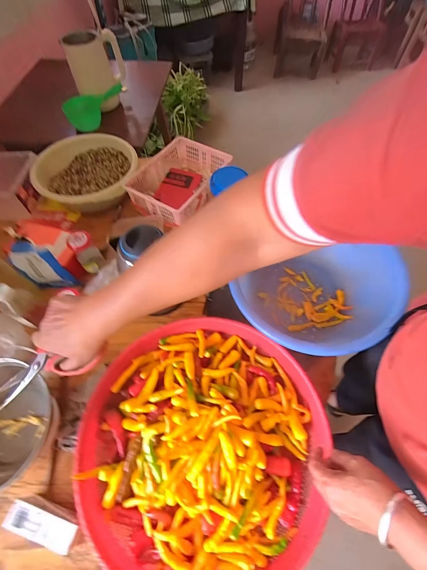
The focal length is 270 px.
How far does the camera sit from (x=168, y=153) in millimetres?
891

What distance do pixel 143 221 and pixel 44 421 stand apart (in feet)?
1.771

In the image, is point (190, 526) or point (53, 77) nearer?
point (190, 526)

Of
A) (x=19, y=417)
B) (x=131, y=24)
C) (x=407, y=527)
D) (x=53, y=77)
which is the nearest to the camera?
(x=407, y=527)

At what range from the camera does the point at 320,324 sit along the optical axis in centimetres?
65.8

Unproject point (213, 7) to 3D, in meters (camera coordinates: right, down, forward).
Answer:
(0.001, -1.647, 1.617)

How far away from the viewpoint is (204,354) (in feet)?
1.959

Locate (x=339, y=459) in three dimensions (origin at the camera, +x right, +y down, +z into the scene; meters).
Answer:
(0.183, 0.252, 0.394)

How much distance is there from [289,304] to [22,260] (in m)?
0.644

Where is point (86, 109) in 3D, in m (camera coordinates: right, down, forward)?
(-0.457, -0.631, 0.982)

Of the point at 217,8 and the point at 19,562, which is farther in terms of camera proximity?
the point at 217,8

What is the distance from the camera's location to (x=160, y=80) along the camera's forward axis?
1.224 metres

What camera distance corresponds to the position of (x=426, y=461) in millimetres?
321

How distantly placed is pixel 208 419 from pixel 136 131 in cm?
109.0

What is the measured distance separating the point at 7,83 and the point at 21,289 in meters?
1.050

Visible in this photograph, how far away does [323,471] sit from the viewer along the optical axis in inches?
14.95

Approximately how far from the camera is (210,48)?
2022mm

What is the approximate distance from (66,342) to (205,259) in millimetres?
225

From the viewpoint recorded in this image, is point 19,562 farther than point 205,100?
No

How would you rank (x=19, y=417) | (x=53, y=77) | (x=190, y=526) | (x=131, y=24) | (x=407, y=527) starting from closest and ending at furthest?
(x=407, y=527) < (x=190, y=526) < (x=19, y=417) < (x=53, y=77) < (x=131, y=24)

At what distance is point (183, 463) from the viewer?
463mm

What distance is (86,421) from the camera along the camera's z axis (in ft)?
1.807

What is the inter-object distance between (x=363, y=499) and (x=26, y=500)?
55.1cm
